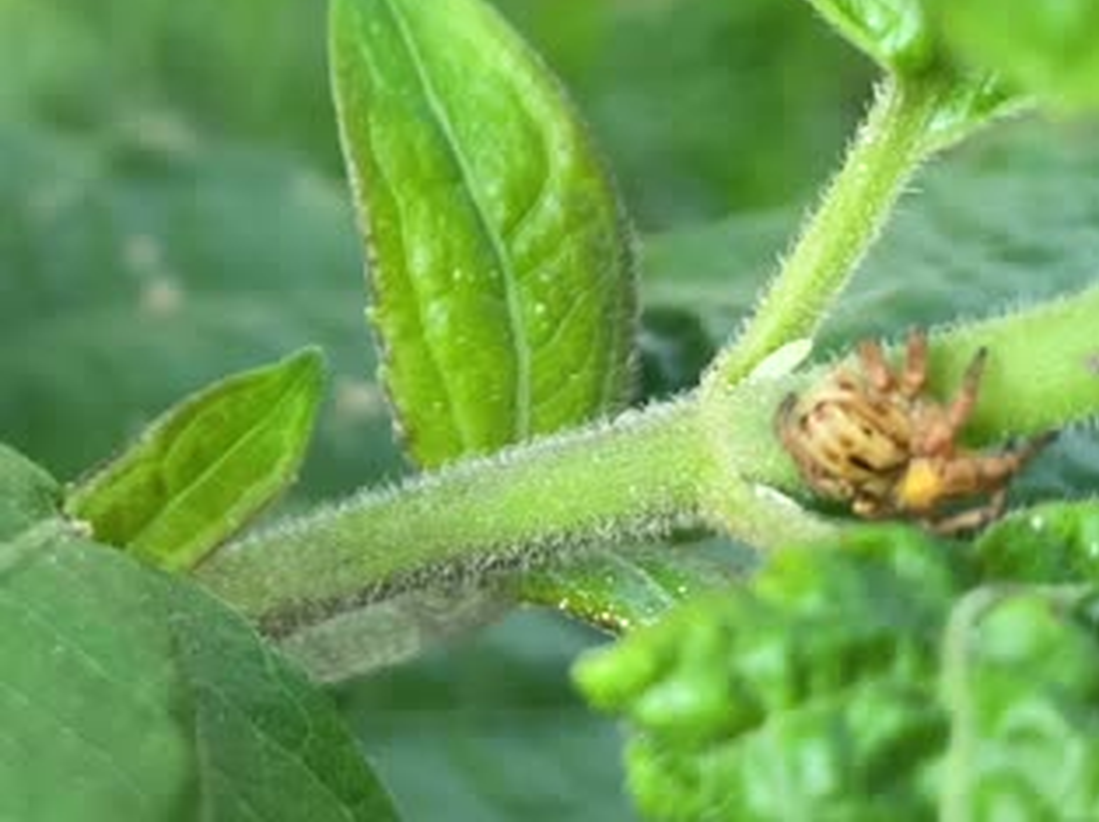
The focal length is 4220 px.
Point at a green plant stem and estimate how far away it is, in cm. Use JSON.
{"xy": [477, 522], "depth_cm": 15.9}
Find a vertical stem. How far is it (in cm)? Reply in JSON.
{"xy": [838, 225], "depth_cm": 16.1}
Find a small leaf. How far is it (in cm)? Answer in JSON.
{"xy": [470, 208], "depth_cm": 16.6}
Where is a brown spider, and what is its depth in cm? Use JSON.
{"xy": [897, 442], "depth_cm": 14.9}
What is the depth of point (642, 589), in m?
0.16
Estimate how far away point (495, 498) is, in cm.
15.9
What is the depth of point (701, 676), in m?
0.14
